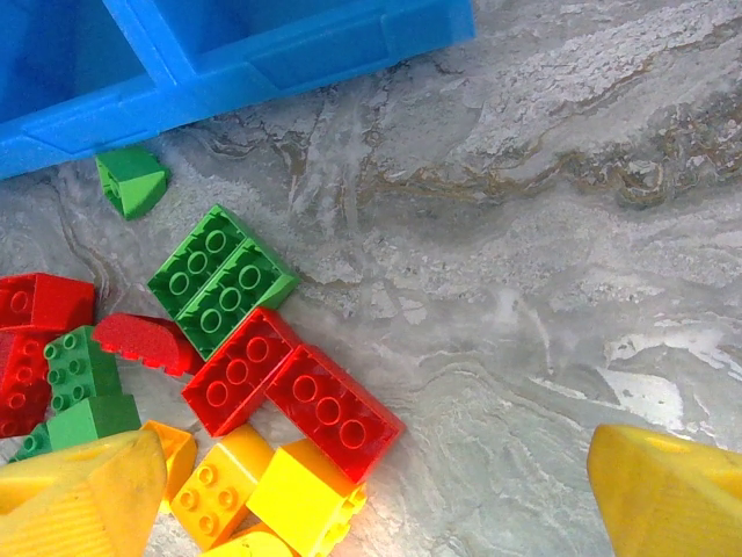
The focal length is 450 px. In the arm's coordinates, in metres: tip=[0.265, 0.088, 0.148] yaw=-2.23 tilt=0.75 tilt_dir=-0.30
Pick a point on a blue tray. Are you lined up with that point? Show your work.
Blue tray: pixel (101, 74)
Going straight down, the gripper lands at: (464, 416)
Error right in the picture ≈ -0.247 m
Error up in the picture ≈ 0.244 m
Picture right, in the arm's axes = (cos(yaw), sin(yaw)) = (cos(-2.23), sin(-2.23)) = (-0.612, -0.790)
Picture up, in the arm's axes = (-sin(yaw), cos(yaw)) = (0.790, -0.612)
Move = error right · picture right + error up · picture up = -0.247 · (-0.612, -0.790) + 0.244 · (0.790, -0.612) = (0.344, 0.046) m
Target = tip + move = (0.265, 0.088) + (0.344, 0.046) = (0.609, 0.134) m
Length of the move = √(0.344² + 0.046²) = 0.347 m
Lined up (within 0.02 m)? 0.347 ≥ 0.02, so no
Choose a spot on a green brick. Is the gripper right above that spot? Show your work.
Green brick: pixel (94, 418)
Going straight down, the gripper lands at: (464, 416)
Error right in the picture ≈ -0.194 m
Error up in the picture ≈ 0.001 m
Picture right, in the arm's axes = (cos(yaw), sin(yaw)) = (cos(-2.23), sin(-2.23)) = (-0.612, -0.790)
Picture up, in the arm's axes = (-sin(yaw), cos(yaw)) = (0.790, -0.612)
Move = error right · picture right + error up · picture up = -0.194 · (-0.612, -0.790) + 0.001 · (0.790, -0.612) = (0.120, 0.153) m
Target = tip + move = (0.265, 0.088) + (0.120, 0.153) = (0.385, 0.241) m
Length of the move = √(0.120² + 0.153²) = 0.194 m
Lined up (within 0.02 m)? 0.194 ≥ 0.02, so no
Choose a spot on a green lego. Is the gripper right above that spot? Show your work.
Green lego: pixel (132, 176)
Going straight down, the gripper lands at: (464, 416)
Error right in the picture ≈ -0.186 m
Error up in the picture ≈ 0.143 m
Picture right, in the arm's axes = (cos(yaw), sin(yaw)) = (cos(-2.23), sin(-2.23)) = (-0.612, -0.790)
Picture up, in the arm's axes = (-sin(yaw), cos(yaw)) = (0.790, -0.612)
Move = error right · picture right + error up · picture up = -0.186 · (-0.612, -0.790) + 0.143 · (0.790, -0.612) = (0.227, 0.059) m
Target = tip + move = (0.265, 0.088) + (0.227, 0.059) = (0.492, 0.147) m
Length of the move = √(0.227² + 0.059²) = 0.235 m
Lined up (within 0.02 m)? 0.235 ≥ 0.02, so no
